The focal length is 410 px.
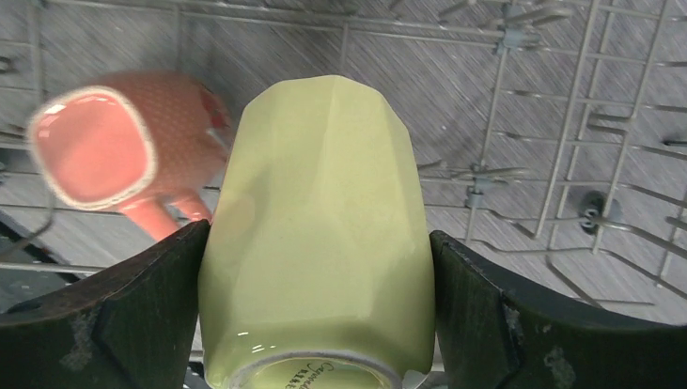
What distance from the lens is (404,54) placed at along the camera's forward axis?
0.306 meters

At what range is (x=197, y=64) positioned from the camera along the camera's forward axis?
0.295 m

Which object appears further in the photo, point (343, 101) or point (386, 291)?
point (343, 101)

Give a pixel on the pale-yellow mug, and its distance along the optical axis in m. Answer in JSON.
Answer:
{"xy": [319, 213], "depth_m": 0.109}

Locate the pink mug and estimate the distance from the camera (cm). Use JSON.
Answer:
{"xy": [106, 151], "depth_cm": 16.6}

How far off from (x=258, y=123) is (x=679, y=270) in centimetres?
42.8

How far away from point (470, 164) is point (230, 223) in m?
0.264

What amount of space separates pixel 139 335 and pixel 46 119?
12.2cm

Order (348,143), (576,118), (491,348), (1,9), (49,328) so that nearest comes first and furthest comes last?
(49,328) < (491,348) < (348,143) < (1,9) < (576,118)

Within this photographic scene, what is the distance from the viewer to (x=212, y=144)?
22.3cm

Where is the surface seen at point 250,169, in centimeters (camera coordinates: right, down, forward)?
(-2.9, -0.8, 12.7)

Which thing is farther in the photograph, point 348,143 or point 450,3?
point 450,3

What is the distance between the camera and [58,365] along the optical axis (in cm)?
6.3

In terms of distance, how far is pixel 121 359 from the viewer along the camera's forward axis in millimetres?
83

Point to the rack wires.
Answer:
(498,82)

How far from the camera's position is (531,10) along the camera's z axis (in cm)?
30.0

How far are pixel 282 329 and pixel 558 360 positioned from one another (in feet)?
0.188

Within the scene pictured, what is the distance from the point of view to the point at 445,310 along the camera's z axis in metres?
0.125

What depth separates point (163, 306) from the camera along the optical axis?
10.5 cm

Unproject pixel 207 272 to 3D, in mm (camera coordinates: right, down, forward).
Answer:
(-39, 22, 113)
